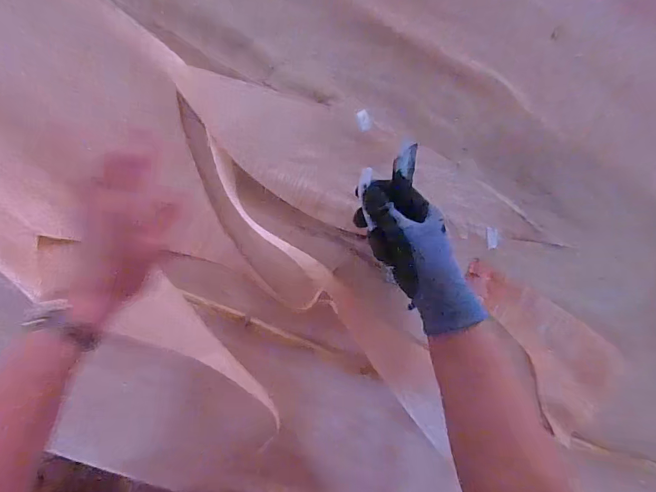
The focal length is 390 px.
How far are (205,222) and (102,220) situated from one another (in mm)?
108

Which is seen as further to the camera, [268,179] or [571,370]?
[571,370]

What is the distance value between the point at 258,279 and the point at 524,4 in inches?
19.57

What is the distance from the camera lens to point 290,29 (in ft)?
1.542

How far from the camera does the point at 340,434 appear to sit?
499mm

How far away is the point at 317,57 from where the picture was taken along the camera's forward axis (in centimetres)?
47.7

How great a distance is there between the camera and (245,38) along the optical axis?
0.454 metres

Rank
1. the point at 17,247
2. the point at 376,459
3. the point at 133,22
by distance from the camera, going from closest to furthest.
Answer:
the point at 17,247 < the point at 133,22 < the point at 376,459

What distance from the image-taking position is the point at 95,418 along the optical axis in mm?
414

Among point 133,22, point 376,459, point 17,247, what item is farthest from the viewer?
point 376,459

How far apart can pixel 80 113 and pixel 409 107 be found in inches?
15.09

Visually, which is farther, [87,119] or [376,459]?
[376,459]

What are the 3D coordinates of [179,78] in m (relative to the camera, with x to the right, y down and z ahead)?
(-0.165, -0.187, 0.418)

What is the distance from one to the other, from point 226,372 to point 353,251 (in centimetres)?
20.3

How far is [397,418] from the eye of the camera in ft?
1.632

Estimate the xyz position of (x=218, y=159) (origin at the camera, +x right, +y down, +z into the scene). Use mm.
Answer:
(-126, -99, 433)

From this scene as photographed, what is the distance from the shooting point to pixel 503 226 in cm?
53.6

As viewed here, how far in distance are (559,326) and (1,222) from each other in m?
0.683

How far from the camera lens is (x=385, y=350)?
48.4 cm

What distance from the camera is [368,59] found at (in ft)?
1.627

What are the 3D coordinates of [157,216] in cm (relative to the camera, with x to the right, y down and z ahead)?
(-18.8, -3.2, 41.0)

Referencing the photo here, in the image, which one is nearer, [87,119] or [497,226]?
[87,119]

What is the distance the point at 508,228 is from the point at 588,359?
0.208m
